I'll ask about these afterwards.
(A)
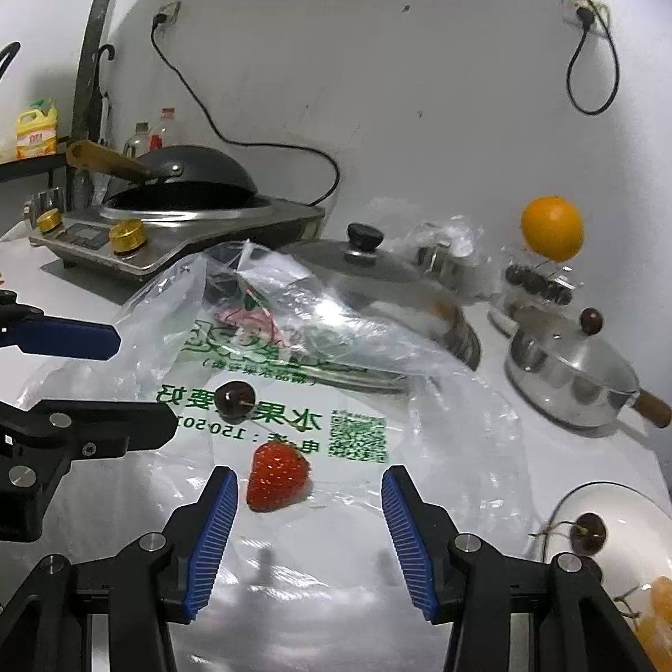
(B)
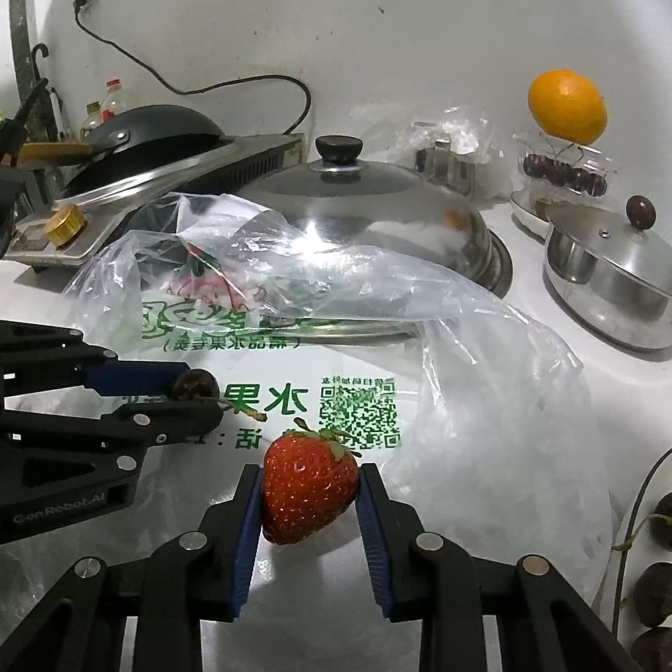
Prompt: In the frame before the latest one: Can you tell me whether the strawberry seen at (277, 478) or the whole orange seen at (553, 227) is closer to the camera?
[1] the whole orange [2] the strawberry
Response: [2]

